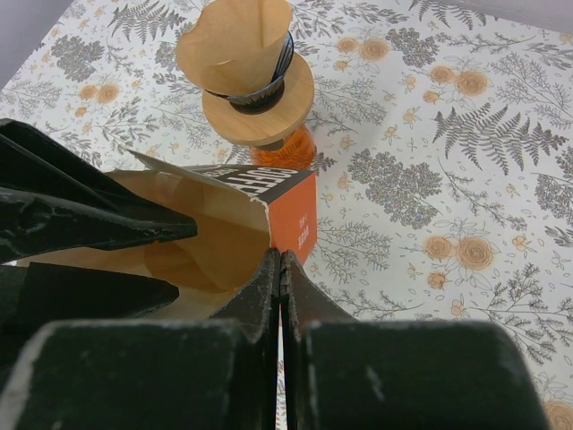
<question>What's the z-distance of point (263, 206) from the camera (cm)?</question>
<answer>14.1</answer>
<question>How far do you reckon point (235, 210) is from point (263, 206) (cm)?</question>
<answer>2.2</answer>
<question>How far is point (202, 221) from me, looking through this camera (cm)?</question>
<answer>17.3</answer>
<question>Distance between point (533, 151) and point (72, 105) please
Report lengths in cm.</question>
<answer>70.7</answer>
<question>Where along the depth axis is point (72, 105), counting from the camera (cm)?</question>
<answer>60.0</answer>
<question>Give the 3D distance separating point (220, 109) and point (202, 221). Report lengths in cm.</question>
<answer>22.6</answer>
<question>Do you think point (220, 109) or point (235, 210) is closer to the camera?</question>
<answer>point (235, 210)</answer>
